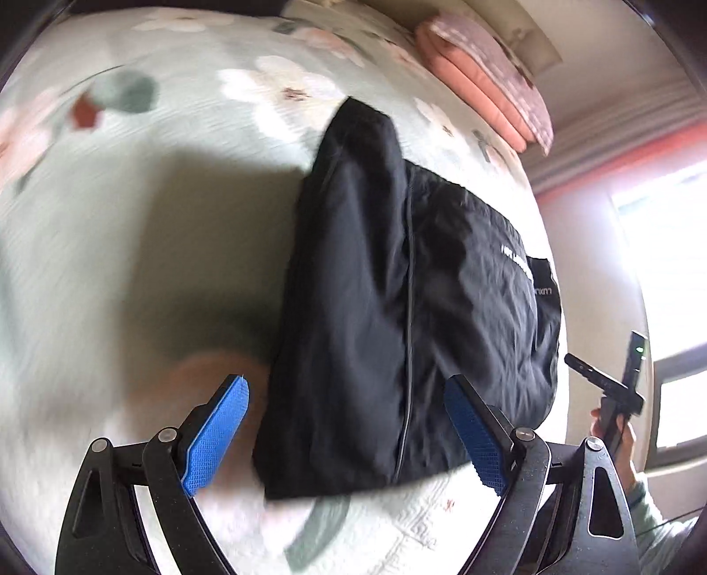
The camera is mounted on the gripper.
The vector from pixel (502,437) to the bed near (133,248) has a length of 24.1 cm.
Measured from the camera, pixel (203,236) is 18.7 cm away.
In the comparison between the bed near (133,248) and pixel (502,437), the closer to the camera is pixel (502,437).
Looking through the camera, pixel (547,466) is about 5.2 cm away.
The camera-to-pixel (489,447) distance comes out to 7.1 cm.
